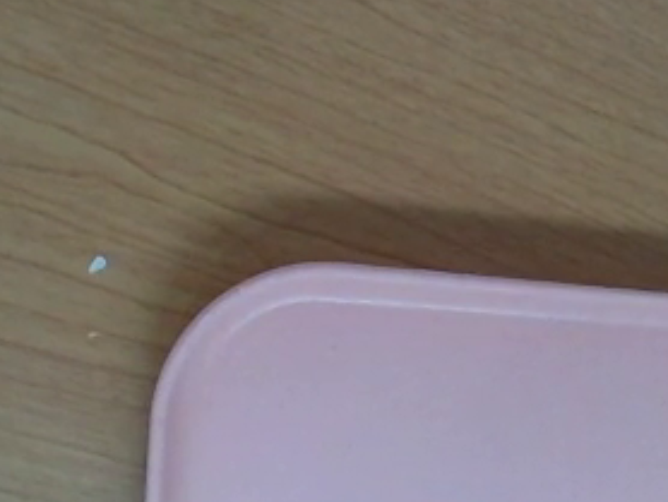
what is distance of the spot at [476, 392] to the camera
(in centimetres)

It's about 21.2 cm away.

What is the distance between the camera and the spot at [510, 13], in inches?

The depth is 8.1 in.

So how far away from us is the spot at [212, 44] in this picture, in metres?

The camera is 0.194 m from the spot at [212, 44].

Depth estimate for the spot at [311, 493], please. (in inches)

Estimated at 8.2 in.

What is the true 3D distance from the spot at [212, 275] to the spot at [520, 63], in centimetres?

Around 8.0 cm, point to point.

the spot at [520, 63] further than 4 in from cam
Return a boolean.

true

